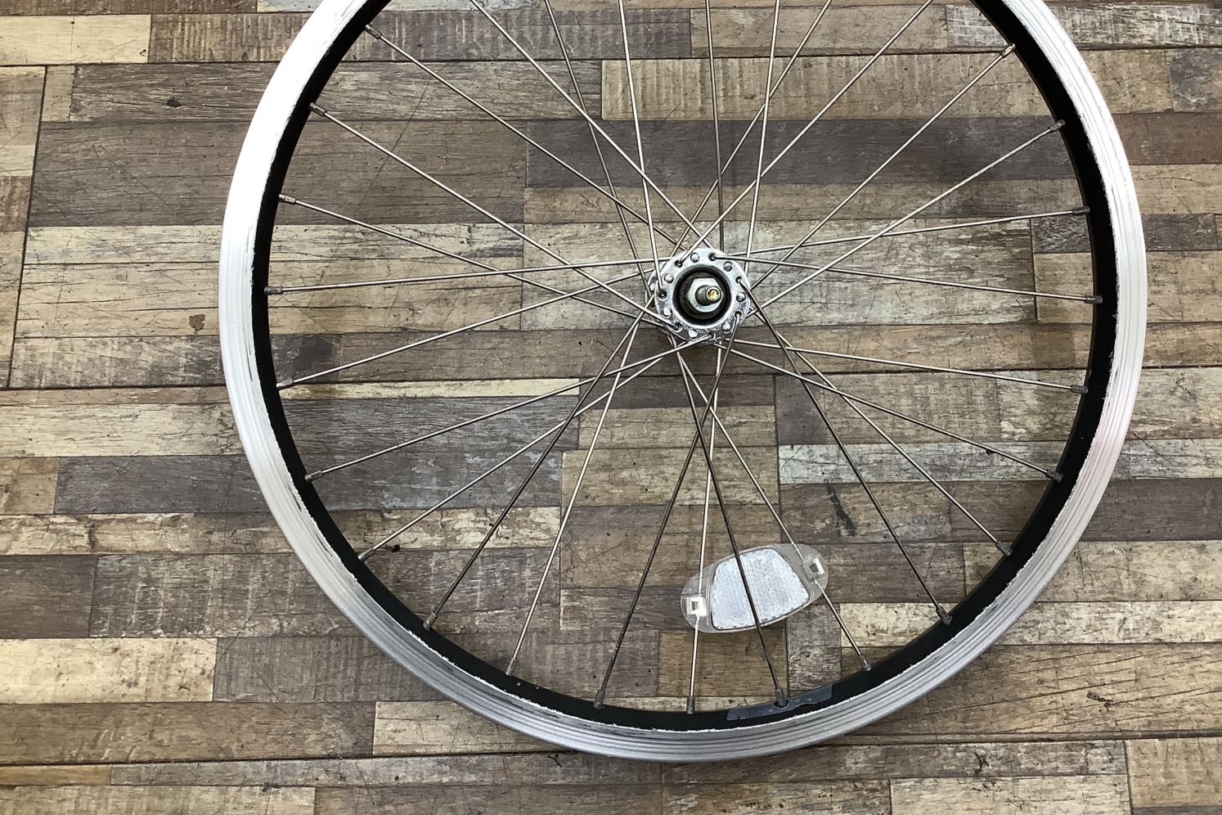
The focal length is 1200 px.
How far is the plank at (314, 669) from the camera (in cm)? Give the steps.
Endpoints: (214, 698), (439, 696)
Real span ≈ 11.2 cm
Span in pixels = sqrt((439 - 214)^2 + (698 - 696)^2) = 225 px
Distance = focal length * real span / span in pixels = 1200 * 11.2 / 225 = 59.7 cm
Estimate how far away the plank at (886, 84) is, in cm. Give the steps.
Endpoints: (601, 91), (1165, 84)
Real span ≈ 30.9 cm
Span in pixels = sqrt((1165 - 601)^2 + (91 - 84)^2) = 564 px
Distance = focal length * real span / span in pixels = 1200 * 30.9 / 564 = 65.7 cm
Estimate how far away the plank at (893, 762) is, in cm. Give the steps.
Endpoints: (663, 771), (1126, 762)
Real span ≈ 22.2 cm
Span in pixels = sqrt((1126 - 663)^2 + (771 - 762)^2) = 463 px
Distance = focal length * real span / span in pixels = 1200 * 22.2 / 463 = 57.5 cm
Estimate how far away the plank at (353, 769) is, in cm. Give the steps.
Endpoints: (112, 775), (658, 769)
Real span ≈ 25.8 cm
Span in pixels = sqrt((658 - 112)^2 + (775 - 769)^2) = 546 px
Distance = focal length * real span / span in pixels = 1200 * 25.8 / 546 = 56.7 cm
